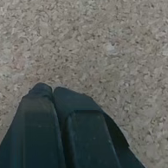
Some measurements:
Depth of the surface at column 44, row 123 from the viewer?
0.075 metres
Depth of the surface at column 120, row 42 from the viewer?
0.118 metres
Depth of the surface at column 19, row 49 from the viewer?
0.114 metres
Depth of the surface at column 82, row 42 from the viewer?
0.117 metres
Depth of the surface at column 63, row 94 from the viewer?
0.097 metres
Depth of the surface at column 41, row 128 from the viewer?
0.072 metres
